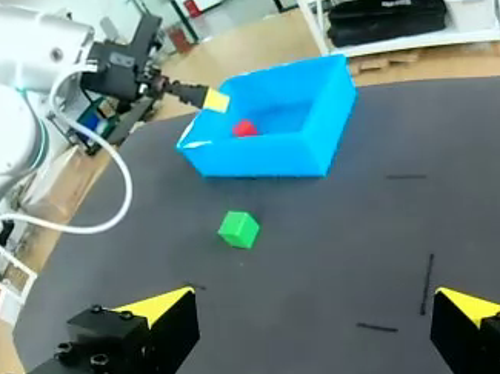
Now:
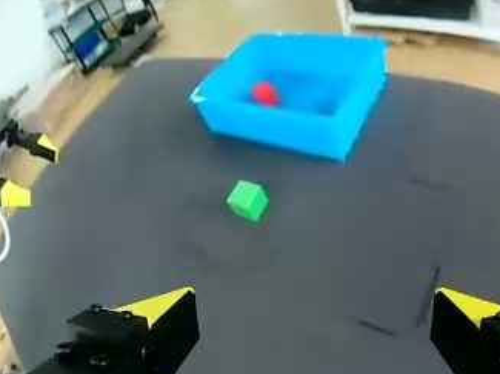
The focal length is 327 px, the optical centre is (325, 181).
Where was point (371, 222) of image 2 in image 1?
[358, 225]
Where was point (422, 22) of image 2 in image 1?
[402, 41]
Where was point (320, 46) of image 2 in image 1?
[288, 75]
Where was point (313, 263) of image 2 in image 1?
[306, 277]
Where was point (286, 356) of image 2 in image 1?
[290, 372]
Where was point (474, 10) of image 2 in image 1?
[448, 16]
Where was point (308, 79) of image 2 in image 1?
[284, 109]
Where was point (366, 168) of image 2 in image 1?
[347, 176]
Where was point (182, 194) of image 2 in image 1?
[180, 237]
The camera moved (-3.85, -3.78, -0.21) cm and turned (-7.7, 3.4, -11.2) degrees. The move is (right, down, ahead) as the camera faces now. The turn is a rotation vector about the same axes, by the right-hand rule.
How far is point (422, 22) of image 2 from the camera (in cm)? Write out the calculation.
Match in image 1: (402, 41)
Lens distortion: too large to triangulate
Depth by eye ≈ 162.7 cm
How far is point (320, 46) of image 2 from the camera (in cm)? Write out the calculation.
Match in image 1: (288, 75)
Lens distortion: too large to triangulate
Depth by eye ≈ 45.0 cm
